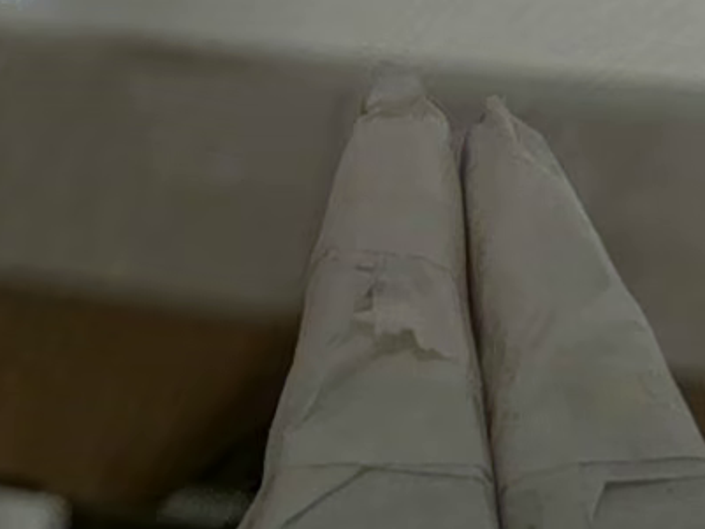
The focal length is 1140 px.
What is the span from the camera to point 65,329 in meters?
1.237

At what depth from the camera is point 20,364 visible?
124.2 centimetres

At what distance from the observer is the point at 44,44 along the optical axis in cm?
48.1

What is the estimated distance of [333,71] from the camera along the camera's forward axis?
438mm

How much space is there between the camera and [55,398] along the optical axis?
1.222 metres
